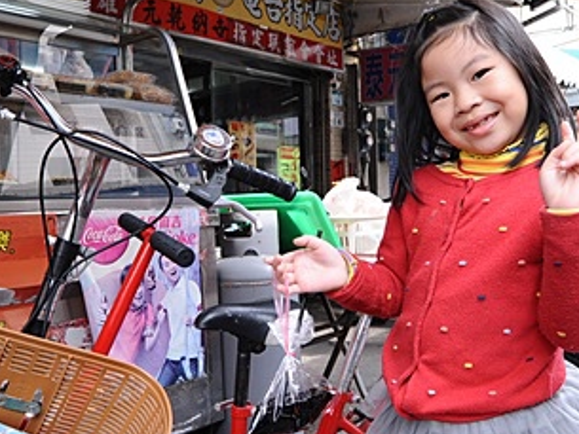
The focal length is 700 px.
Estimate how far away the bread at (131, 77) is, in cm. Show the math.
Opposite edges: (100, 77), (157, 79)
Physical span ≈ 30.3 cm
Span in pixels = √((157 − 100)² + (79 − 77)²) = 57 px
Distance from the camera = focal length × physical span ÷ span in pixels = 700 × 30.3 ÷ 57 = 372.1 cm
